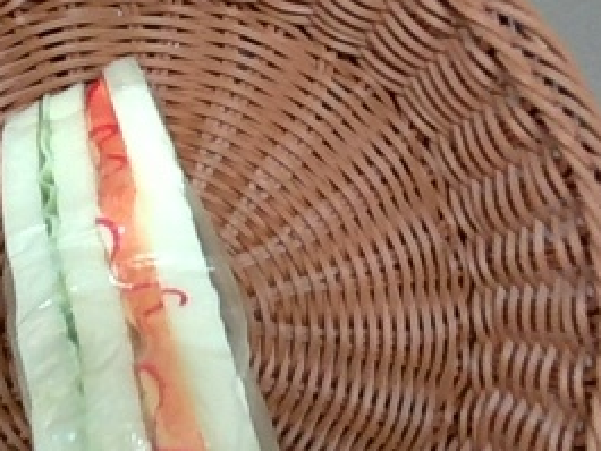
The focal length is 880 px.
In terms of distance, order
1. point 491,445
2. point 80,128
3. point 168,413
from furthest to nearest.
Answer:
point 491,445
point 80,128
point 168,413

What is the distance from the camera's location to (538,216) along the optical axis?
0.895 feet

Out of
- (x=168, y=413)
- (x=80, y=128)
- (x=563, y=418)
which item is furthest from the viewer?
(x=563, y=418)

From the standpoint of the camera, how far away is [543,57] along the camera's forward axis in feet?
0.825

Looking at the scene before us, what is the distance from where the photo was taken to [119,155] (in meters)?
0.233

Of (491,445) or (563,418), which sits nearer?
(563,418)

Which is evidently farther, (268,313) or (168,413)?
(268,313)

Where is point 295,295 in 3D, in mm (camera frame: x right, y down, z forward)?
(-2, 23, 291)

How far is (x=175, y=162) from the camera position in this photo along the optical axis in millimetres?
234

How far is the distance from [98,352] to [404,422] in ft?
0.446

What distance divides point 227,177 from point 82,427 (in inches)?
4.49

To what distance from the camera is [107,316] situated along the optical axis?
203 mm

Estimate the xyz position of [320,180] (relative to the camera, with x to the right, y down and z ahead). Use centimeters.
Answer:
(0.6, -1.5, 28.8)

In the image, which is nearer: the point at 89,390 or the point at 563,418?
the point at 89,390

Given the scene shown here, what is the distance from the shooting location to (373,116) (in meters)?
0.292

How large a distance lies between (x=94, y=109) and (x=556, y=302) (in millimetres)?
149

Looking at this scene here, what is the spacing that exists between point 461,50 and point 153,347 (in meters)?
0.126

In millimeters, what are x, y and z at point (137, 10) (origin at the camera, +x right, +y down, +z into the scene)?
(-52, -69, 278)

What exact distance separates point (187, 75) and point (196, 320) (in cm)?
10.5

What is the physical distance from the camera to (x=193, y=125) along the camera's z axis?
0.281 metres

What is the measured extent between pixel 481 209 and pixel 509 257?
1.7cm

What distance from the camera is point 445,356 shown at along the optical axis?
301mm

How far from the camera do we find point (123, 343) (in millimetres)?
199
